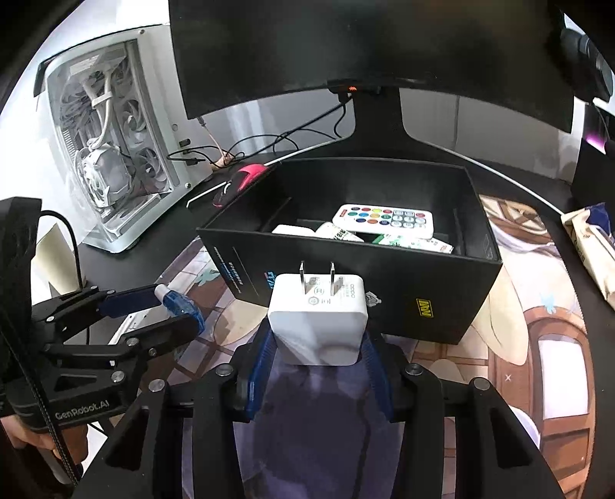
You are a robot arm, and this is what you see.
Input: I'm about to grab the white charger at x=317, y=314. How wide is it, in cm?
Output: about 4.4 cm
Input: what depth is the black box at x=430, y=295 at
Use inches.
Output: about 4.2 in
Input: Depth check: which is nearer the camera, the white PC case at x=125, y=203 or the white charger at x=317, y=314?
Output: the white charger
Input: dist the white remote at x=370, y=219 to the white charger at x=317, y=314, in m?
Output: about 0.118 m
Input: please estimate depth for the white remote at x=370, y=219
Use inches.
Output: about 7.5 in
